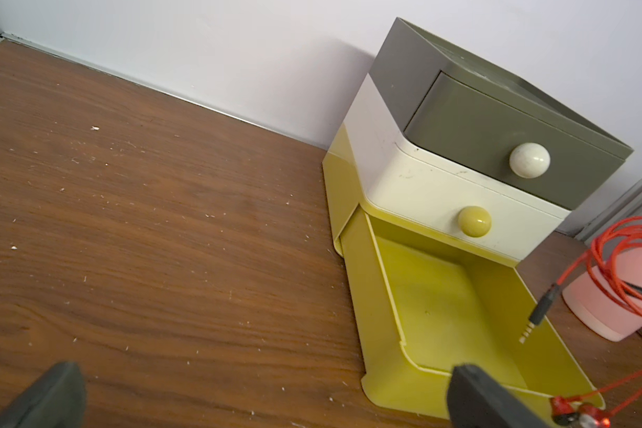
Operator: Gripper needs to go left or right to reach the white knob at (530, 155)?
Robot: Easy: right.
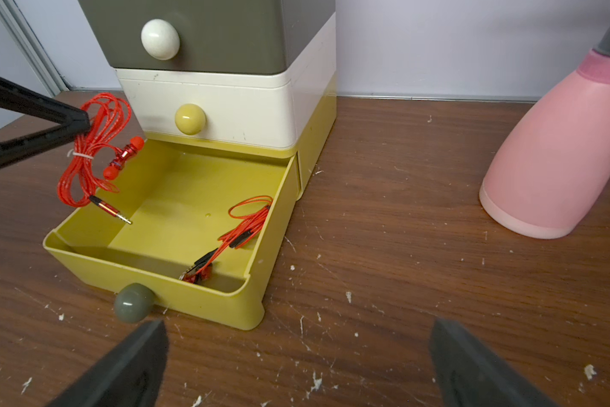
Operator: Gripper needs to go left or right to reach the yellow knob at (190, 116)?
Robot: Easy: left.
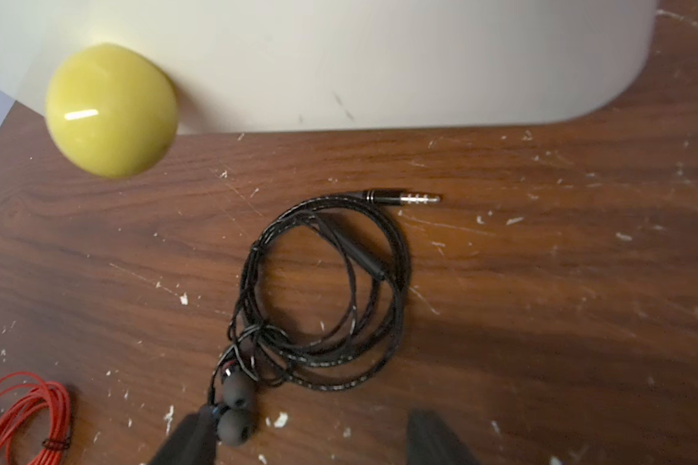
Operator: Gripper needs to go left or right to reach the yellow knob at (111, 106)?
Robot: Easy: left.
